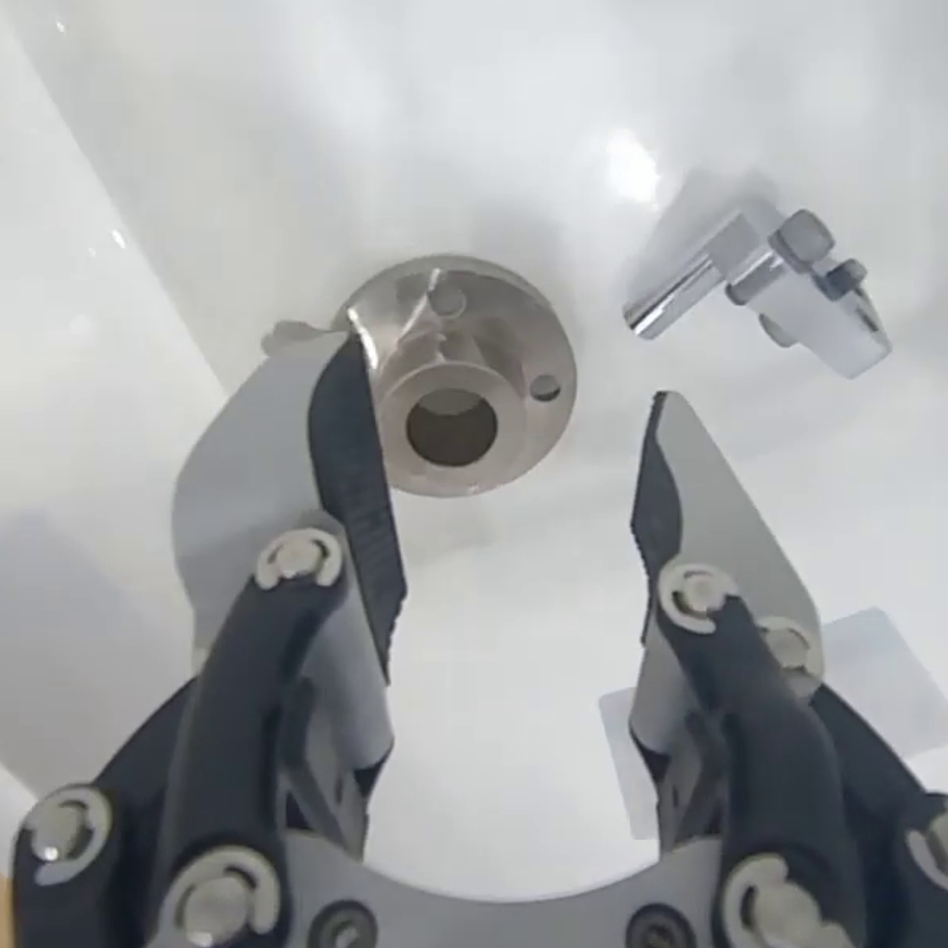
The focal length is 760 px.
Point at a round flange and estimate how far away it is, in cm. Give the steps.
Position in the image: (473, 363)
Edges: (428, 256), (503, 482)
Span in the image = √((503 − 428)² + (482 − 256)²) = 238 px
True span ≈ 4.9 cm
Distance = focal length × true span / span in the image = 760 × 4.9 / 238 = 15.6 cm
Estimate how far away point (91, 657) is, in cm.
20.3
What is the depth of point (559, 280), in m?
0.16
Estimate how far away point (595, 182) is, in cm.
15.2
